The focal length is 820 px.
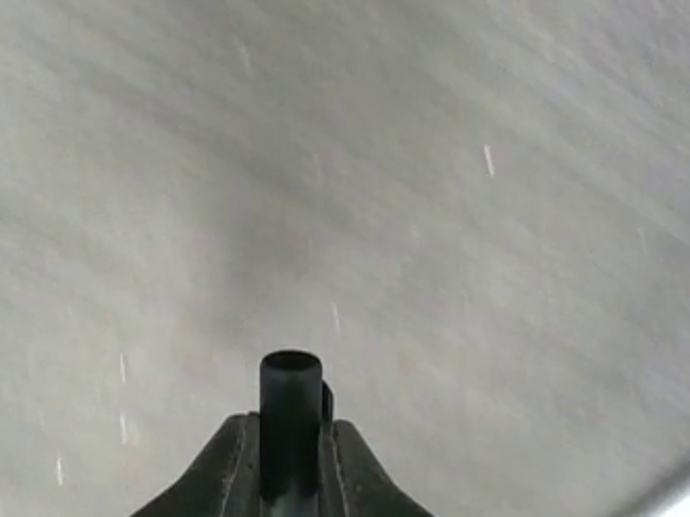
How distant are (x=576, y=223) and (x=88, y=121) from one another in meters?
0.119

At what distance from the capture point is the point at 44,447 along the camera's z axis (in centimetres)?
20.9

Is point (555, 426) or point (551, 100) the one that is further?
point (555, 426)

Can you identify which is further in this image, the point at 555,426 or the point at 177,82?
the point at 555,426

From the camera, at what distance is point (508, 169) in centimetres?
20.0

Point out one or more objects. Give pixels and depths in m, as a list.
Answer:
- black cap (294, 387): 0.136 m

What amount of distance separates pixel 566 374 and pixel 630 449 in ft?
0.099

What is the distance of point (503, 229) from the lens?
0.667 feet

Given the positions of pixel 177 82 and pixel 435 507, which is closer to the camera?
pixel 177 82

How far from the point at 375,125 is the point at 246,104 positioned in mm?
30

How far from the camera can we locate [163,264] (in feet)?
0.653

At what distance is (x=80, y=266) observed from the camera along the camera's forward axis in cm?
19.8

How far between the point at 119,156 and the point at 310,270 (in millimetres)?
53

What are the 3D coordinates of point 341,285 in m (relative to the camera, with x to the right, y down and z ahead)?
(-0.001, 0.007, 0.204)

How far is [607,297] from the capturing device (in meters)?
0.210

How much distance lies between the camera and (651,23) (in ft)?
0.635

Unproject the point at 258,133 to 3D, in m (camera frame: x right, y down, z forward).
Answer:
(-0.020, -0.029, 0.193)

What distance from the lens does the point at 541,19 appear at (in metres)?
0.191
